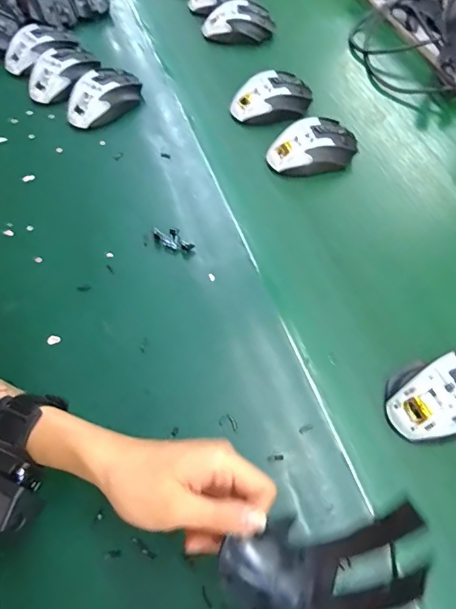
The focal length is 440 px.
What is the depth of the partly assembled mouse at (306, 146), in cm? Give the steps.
Edges: (265, 157), (356, 141)
Actual size ≈ 12.0 cm
Apparent size = √((356 − 265)² + (157 − 141)²) = 92 px
Depth = focal length × actual size ÷ apparent size = 440 × 12.0 ÷ 92 = 57.4 cm
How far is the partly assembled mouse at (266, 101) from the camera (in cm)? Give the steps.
Edges: (229, 107), (311, 90)
Actual size ≈ 11.7 cm
Apparent size = √((311 − 229)² + (107 − 90)²) = 84 px
Depth = focal length × actual size ÷ apparent size = 440 × 11.7 ÷ 84 = 61.3 cm
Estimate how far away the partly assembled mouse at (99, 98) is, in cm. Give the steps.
Edges: (68, 98), (142, 98)
Actual size ≈ 10.2 cm
Apparent size = 142 − 68 = 74 px
Depth = focal length × actual size ÷ apparent size = 440 × 10.2 ÷ 74 = 60.6 cm
